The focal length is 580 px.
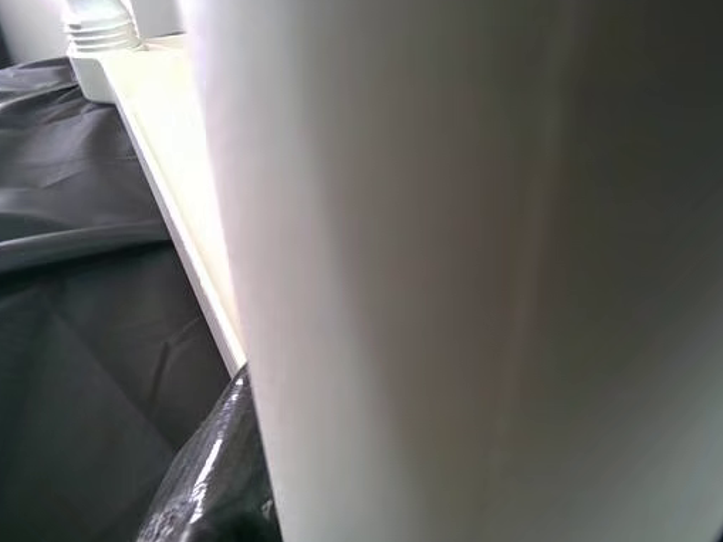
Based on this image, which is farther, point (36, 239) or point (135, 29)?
point (135, 29)

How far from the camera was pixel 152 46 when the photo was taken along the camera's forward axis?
1.480 feet

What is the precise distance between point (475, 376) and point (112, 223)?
0.29 meters

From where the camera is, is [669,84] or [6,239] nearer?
[669,84]

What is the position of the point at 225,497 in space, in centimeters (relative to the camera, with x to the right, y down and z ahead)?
(-1.4, 2.4, 6.1)

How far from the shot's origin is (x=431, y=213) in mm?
47

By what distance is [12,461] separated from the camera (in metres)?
0.20

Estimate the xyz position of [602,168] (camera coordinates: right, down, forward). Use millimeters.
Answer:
(18, -8, 43)

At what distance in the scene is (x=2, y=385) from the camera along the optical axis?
0.713 feet

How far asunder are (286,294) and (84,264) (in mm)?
249

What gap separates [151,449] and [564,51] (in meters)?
0.20

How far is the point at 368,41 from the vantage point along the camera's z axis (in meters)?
0.04

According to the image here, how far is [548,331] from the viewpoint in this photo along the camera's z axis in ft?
0.16

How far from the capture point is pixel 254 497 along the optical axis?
0.201ft

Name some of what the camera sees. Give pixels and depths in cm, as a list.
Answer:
- leg (432, 287): 5.0 cm

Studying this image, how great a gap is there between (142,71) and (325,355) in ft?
1.37

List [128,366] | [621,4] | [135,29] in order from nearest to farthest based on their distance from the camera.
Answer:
[621,4]
[128,366]
[135,29]

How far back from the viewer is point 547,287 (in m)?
0.05
